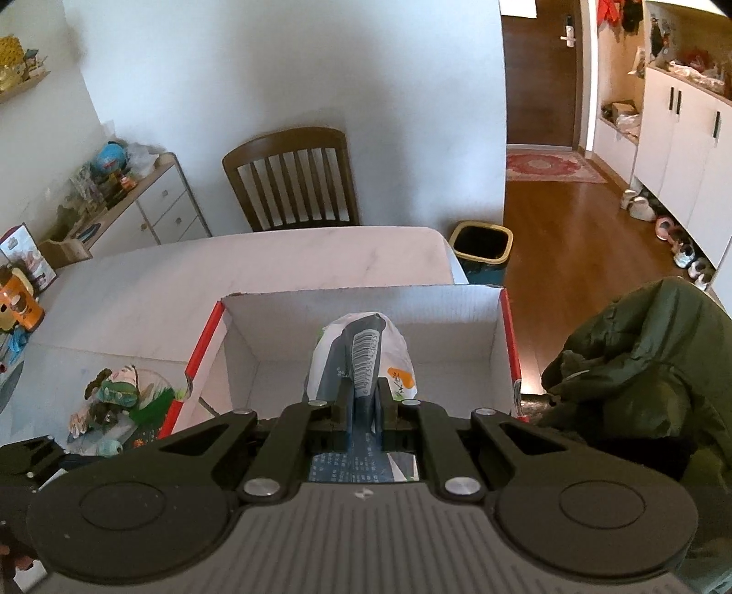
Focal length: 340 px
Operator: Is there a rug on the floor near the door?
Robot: Yes, there is.
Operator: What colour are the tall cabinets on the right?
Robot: White
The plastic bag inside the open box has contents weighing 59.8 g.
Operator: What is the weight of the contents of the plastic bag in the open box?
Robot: 59.8 g
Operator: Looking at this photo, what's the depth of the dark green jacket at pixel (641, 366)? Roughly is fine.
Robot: around 0.4 m
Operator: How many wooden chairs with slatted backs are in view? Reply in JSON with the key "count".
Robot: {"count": 1}
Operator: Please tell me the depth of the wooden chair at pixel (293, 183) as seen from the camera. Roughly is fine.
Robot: around 1.2 m
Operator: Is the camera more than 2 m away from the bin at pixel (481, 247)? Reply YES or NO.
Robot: NO
